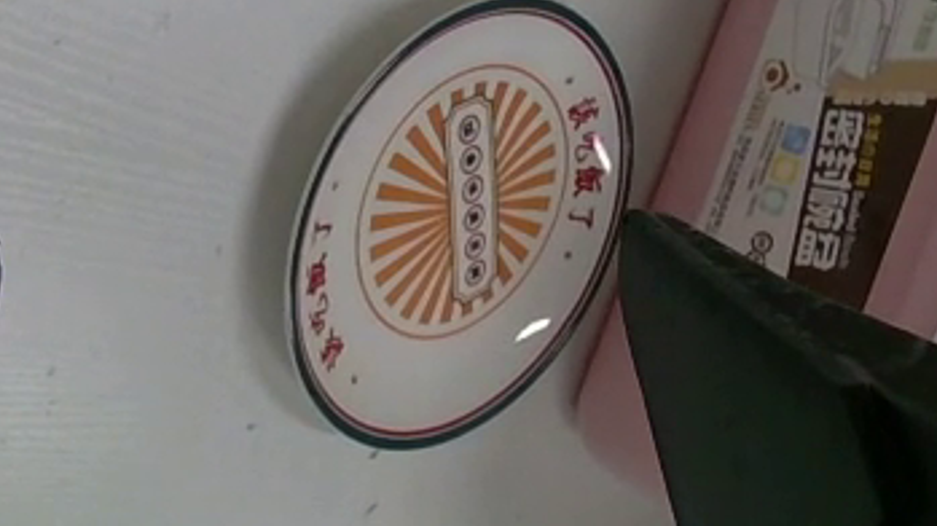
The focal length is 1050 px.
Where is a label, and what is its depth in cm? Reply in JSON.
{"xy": [865, 30], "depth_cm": 42.7}
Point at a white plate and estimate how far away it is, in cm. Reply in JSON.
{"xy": [449, 264], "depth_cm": 40.9}
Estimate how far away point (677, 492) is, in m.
0.126
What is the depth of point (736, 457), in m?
0.107
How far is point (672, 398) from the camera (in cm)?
12.8
